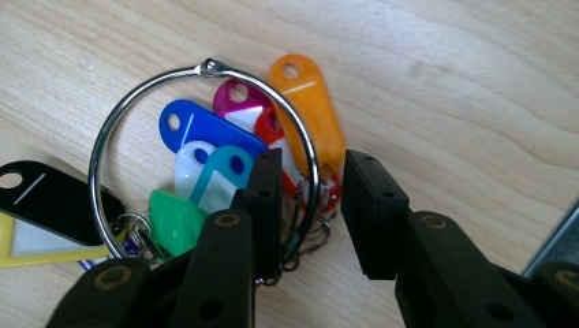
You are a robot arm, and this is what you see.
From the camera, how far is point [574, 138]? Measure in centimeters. ~11.9 cm.
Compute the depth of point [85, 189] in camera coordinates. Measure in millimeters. ~117 mm.
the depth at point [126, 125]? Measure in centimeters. ~11.7 cm.
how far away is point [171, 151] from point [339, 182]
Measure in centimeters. ~6.7 cm.
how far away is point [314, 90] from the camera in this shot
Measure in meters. ~0.110 m.
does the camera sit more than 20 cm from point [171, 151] No.
